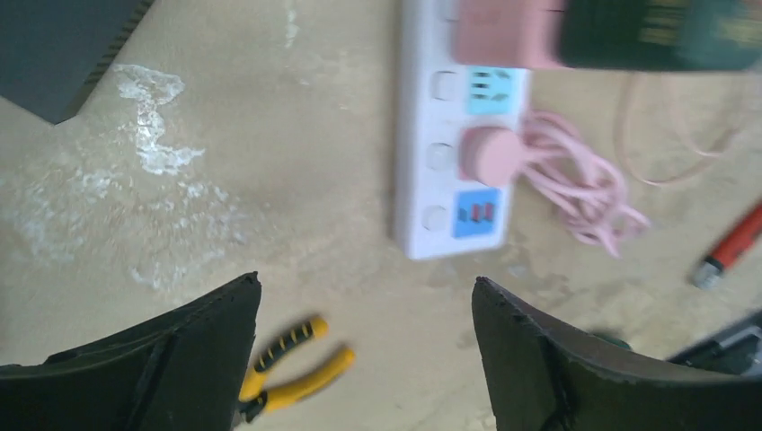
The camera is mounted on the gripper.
Would the test x < width / 2 evaluate to true for the pink power block at pixel (x=506, y=29)?
(A) no (B) yes
A
If you crop this photo from the bottom edge upward, is the pink power block at pixel (x=506, y=29) the last of the two to be cut away, compared with the white power strip?
(A) yes (B) no
A
